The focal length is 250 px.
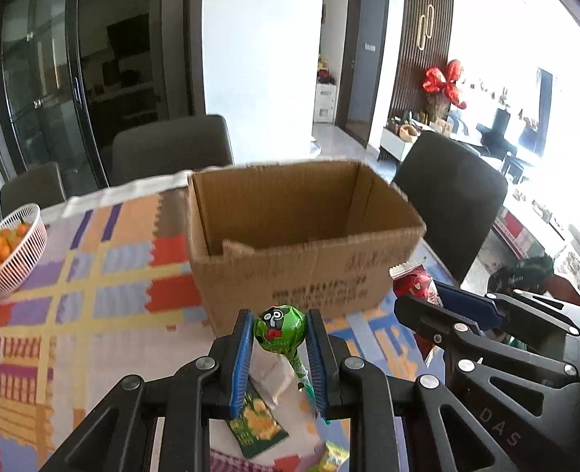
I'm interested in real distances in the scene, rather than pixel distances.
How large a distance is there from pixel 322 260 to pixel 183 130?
647mm

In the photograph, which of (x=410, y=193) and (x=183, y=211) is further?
(x=410, y=193)

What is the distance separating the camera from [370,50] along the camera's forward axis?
2536mm

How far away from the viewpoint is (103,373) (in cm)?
22.0

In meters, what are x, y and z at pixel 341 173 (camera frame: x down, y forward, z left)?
(-0.088, 0.338, -0.072)

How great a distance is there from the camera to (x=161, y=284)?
1.114 feet

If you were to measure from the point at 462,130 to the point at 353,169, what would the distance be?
3903 millimetres

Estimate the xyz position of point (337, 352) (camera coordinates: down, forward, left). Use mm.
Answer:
(47, 94, -20)

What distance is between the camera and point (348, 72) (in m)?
2.901

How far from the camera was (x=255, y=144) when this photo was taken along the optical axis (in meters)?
1.386

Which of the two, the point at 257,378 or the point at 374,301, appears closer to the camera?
the point at 257,378

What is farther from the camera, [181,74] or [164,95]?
[164,95]

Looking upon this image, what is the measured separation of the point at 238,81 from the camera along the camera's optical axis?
1.107 m

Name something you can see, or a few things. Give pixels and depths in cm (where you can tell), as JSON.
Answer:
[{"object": "green cracker packet", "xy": [255, 423], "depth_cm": 20.2}, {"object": "green lollipop", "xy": [281, 329], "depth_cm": 10.8}, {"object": "small yellow candy", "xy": [331, 462], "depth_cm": 17.2}, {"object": "open cardboard box", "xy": [302, 241]}, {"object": "red packet", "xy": [414, 280], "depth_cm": 13.8}, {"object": "white packet", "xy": [270, 378], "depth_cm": 23.4}]

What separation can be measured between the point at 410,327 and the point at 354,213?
10.74 inches

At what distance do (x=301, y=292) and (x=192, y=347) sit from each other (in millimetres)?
158

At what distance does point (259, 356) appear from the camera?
0.274 m

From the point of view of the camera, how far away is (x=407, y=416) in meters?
0.060
